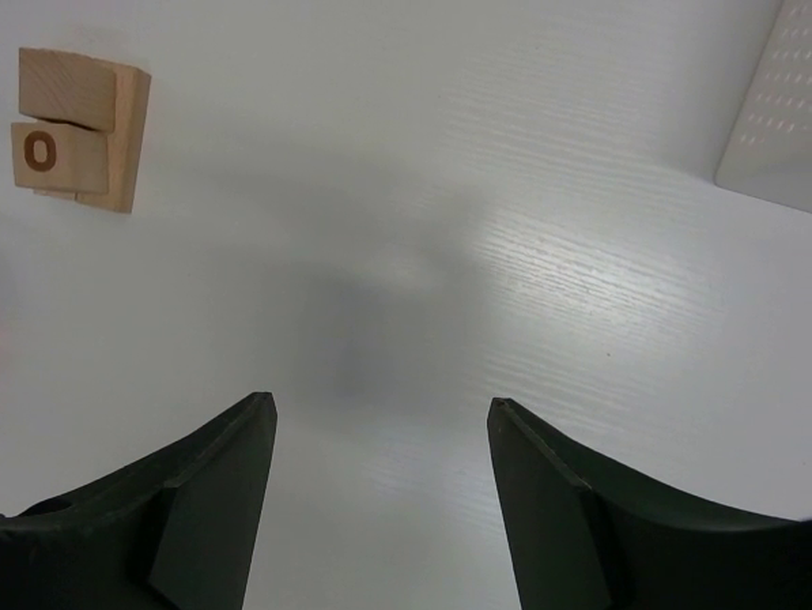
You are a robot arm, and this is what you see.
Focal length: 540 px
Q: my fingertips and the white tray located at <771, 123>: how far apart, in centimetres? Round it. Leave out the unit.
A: 21
